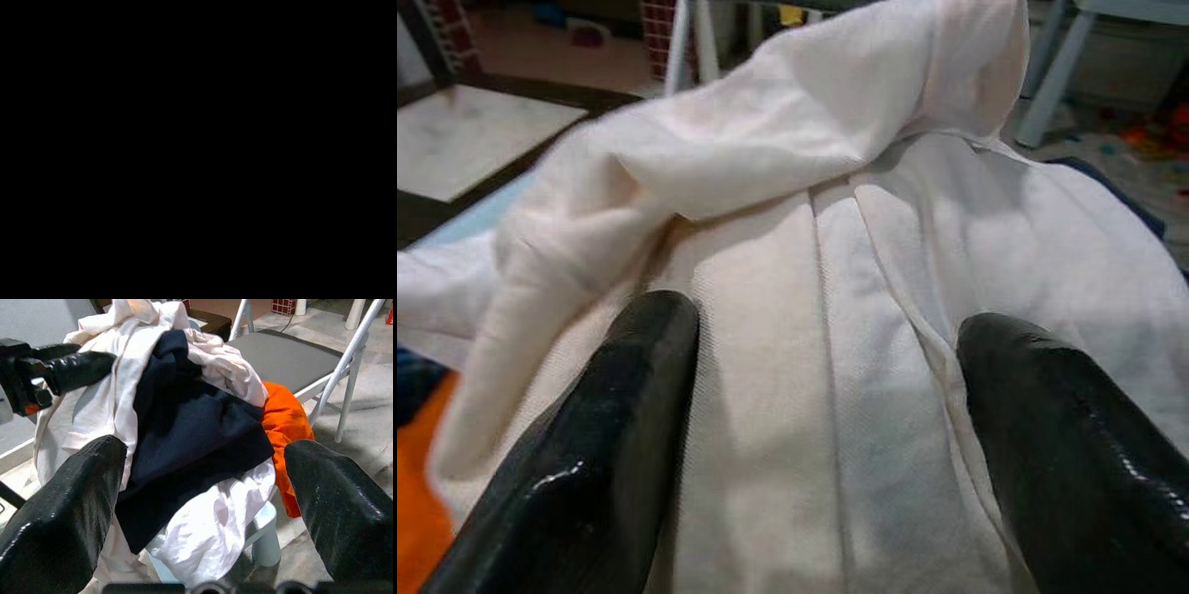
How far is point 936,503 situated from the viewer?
0.266 ft

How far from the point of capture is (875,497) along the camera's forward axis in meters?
0.08

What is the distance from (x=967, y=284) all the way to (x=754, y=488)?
6.3 cm

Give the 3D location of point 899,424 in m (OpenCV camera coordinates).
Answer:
(0.018, 0.022, 0.086)

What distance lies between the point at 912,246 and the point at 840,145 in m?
0.03

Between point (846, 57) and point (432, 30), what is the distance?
1106 mm

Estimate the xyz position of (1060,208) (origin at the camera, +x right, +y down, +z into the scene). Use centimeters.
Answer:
(7.0, -2.3, 13.1)

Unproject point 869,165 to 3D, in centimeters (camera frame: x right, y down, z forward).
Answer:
(1.9, -3.3, 12.6)

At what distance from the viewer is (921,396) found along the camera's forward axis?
89mm

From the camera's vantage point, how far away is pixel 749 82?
0.416 feet

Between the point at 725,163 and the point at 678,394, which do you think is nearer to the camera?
the point at 678,394

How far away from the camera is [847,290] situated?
10.1 centimetres

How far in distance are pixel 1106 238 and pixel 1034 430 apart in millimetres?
75

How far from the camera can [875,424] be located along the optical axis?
85 mm

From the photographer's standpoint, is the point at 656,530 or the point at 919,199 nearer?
the point at 656,530

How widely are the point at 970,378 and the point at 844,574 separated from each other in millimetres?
40

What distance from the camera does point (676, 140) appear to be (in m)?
0.11

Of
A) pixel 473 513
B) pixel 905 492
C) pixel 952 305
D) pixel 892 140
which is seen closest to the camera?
pixel 473 513

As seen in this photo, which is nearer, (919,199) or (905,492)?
(905,492)

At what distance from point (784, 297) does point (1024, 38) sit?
3.63 inches

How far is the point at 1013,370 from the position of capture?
3.10 inches

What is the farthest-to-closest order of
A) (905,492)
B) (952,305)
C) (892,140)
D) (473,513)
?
1. (892,140)
2. (952,305)
3. (905,492)
4. (473,513)

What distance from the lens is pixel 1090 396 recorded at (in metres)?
0.07
